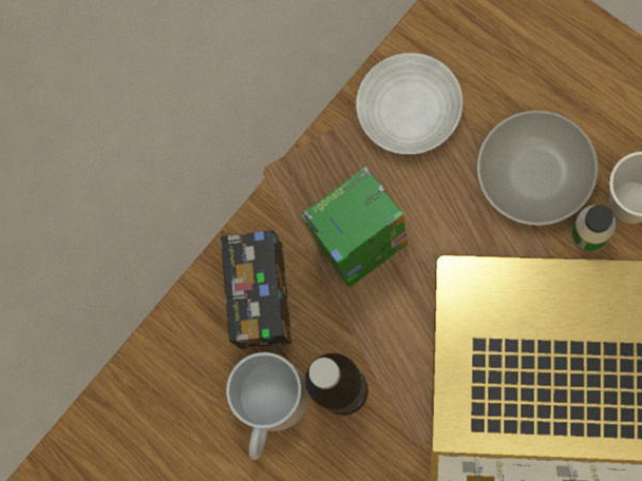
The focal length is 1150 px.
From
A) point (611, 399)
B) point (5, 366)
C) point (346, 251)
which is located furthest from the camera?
point (5, 366)

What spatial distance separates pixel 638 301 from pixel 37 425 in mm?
1179

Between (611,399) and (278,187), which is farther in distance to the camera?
(278,187)

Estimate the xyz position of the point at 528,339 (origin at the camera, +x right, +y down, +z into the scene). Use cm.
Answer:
(24.5, 11.7, 135.7)

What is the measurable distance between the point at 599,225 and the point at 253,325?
0.41 meters

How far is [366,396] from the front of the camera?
136.5 centimetres

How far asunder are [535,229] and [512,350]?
0.15 m

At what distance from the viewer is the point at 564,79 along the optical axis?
143.1 centimetres

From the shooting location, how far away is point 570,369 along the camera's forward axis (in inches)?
52.91

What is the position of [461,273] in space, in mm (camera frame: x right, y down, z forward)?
(170, 40, 1382)

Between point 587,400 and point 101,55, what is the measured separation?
1270 millimetres

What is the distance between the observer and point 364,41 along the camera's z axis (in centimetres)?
216.6

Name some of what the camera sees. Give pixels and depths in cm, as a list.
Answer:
- box [357, 227]: 124.7 cm
- mug [266, 396]: 138.5 cm
- bottle [592, 228]: 129.2 cm

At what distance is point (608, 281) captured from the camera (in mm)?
1361

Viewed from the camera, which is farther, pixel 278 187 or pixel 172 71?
pixel 172 71

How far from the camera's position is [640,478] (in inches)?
50.25

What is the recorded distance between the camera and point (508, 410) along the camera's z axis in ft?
4.40

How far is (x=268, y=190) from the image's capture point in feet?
4.73
